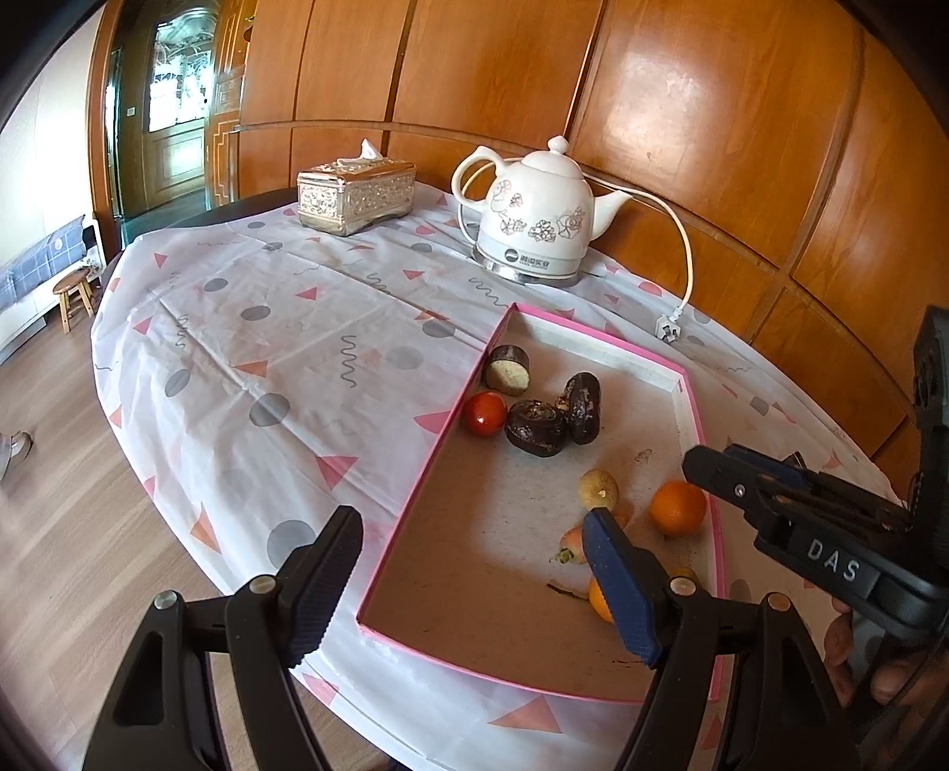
Input: how wide would u say the tomato at (486, 410) is
Give it in mm. Roughly is fine. Digits only.
Output: 29
Input: Find the distance between the pink-rimmed tray at (459, 592) and the tomato at (486, 410). Give it in mm. Roughly is fine. Digits only.
Output: 111
Input: Okay, the silver tissue box at (347, 194) versus the pink-rimmed tray at (459, 592): which one's closer to the camera?
Output: pink-rimmed tray
Input: How far is the silver tissue box at (347, 194) to the kettle at (541, 215)? Give it in mm. Roughly is fine. Digits only.
Output: 271
Input: Who's farther from the camera here, the kettle at (541, 215) or the tomato at (486, 410)?
Output: kettle
